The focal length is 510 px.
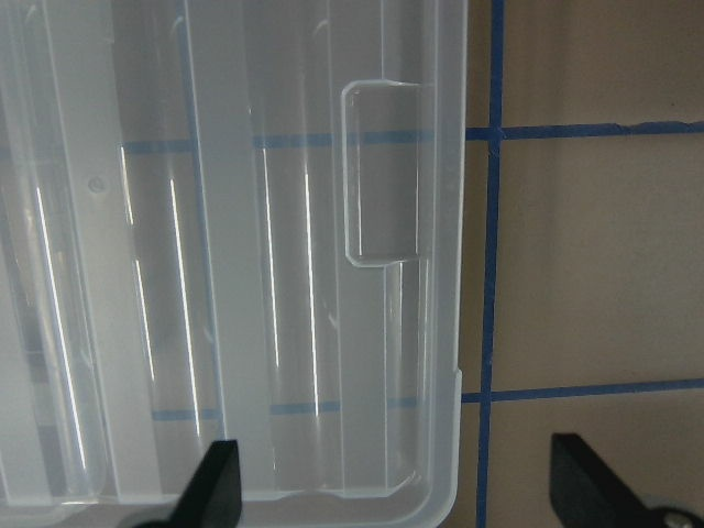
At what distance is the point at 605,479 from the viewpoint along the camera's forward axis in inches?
4.72

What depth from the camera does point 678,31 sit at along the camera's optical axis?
40.6cm

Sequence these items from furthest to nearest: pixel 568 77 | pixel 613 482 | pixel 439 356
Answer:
pixel 568 77 → pixel 439 356 → pixel 613 482

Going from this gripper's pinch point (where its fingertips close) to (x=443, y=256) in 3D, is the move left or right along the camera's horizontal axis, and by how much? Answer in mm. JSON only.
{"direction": "right", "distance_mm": 32}

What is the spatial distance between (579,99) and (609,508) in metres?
0.377

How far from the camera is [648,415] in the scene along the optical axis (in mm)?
491

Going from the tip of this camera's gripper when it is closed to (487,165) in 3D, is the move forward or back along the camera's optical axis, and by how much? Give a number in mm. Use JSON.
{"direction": "forward", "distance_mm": 265}

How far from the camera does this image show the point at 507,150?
42.2 cm

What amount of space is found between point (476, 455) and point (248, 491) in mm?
216

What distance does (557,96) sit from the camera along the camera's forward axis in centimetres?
41.3

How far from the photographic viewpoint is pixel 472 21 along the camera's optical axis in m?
0.397

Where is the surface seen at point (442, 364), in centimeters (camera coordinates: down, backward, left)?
(5.4, -26.6, -4.4)

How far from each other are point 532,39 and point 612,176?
13.3 cm

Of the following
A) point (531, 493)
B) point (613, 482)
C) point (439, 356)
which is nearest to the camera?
point (613, 482)

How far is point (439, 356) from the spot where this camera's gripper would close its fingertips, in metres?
0.109

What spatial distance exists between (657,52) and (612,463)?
1.253 feet

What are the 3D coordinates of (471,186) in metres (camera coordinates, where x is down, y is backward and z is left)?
(-0.062, -0.429, -0.095)

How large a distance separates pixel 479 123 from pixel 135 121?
0.274 metres

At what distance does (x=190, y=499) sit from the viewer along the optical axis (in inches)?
4.49

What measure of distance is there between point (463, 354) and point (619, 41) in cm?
29.1

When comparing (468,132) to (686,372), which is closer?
(468,132)

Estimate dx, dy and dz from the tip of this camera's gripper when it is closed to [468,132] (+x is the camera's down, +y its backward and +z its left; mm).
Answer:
(-165, -257, -79)

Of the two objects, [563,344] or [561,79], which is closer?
[561,79]

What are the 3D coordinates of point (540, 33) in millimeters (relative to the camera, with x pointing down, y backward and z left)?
(-179, -401, -144)

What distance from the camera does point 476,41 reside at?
0.400 metres

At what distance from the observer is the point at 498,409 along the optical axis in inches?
18.90
